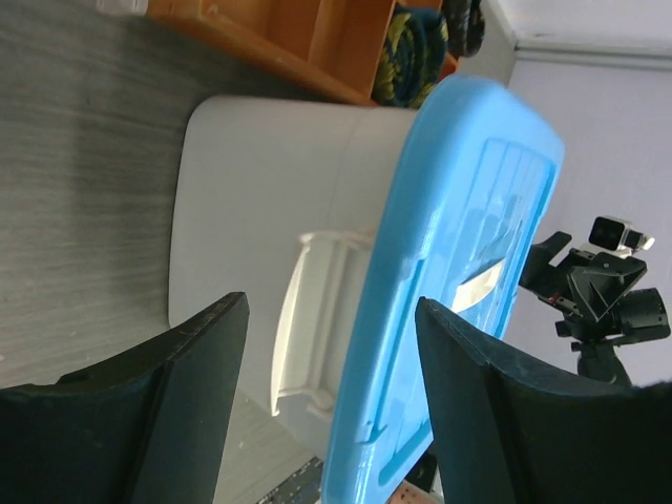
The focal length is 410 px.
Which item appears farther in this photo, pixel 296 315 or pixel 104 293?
pixel 104 293

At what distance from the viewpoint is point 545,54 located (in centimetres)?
81.0

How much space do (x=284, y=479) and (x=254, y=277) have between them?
0.43 meters

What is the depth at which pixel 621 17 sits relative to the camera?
0.64m

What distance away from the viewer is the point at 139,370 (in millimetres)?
77

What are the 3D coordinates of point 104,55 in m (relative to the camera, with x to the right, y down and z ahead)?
(-0.122, -0.104, 0.213)

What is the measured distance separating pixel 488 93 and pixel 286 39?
6.71 inches

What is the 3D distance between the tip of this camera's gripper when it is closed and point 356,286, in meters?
0.03

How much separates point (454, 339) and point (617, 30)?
0.83 meters

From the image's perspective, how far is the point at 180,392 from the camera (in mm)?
85

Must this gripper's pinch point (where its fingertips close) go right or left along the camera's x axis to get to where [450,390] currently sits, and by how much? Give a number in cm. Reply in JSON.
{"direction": "right", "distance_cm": 3.1}

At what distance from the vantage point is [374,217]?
176 millimetres

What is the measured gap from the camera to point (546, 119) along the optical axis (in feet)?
2.73

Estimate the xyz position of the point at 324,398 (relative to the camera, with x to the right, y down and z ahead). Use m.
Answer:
(-0.005, 0.068, 0.195)

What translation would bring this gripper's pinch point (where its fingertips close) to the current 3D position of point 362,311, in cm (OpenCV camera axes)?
(1.3, 0.7, 2.0)

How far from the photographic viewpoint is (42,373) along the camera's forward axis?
0.788ft

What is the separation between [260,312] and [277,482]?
415 millimetres

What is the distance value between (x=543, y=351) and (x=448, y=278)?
790 mm

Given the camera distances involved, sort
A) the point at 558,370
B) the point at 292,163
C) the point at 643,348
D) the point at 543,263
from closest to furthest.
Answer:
the point at 558,370 → the point at 292,163 → the point at 543,263 → the point at 643,348

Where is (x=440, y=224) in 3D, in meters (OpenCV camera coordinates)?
(0.041, -0.012, 0.161)

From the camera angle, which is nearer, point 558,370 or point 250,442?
point 558,370

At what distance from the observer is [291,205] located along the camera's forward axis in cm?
20.9

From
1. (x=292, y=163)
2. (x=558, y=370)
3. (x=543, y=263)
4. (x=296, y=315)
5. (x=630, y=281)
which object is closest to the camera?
(x=558, y=370)

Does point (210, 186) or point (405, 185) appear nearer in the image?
point (405, 185)

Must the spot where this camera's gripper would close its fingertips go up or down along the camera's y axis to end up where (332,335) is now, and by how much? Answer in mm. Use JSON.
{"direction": "down", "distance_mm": 20}

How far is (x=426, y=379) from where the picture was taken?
0.13 meters
